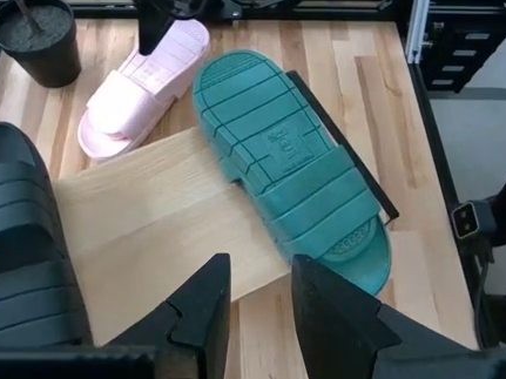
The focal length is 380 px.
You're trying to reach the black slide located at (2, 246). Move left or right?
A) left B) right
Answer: A
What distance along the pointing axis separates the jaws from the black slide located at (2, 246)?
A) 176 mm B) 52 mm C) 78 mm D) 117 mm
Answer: A
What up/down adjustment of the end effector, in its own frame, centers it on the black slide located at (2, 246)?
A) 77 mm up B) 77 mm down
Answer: B
